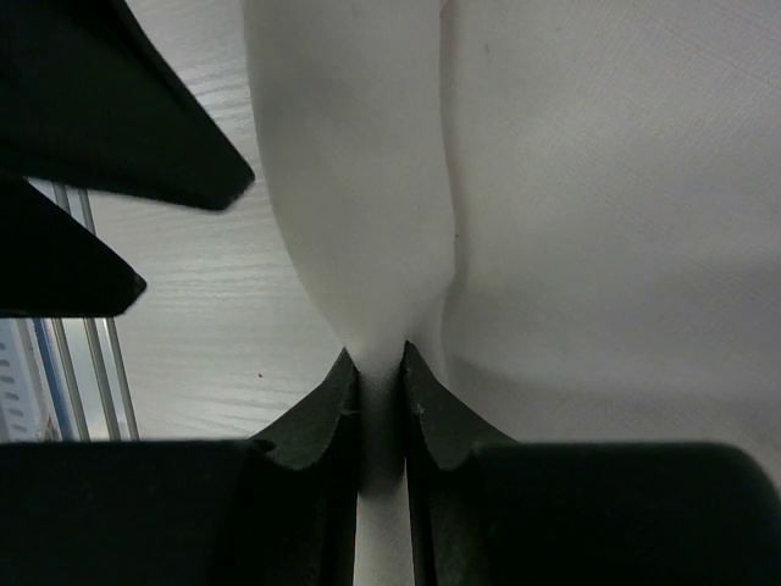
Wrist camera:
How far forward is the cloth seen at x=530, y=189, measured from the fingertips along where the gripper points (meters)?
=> 0.024
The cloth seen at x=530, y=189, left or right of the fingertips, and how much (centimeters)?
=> right by 4.1
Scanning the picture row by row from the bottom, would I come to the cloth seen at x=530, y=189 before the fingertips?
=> no
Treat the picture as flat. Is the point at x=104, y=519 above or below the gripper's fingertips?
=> below
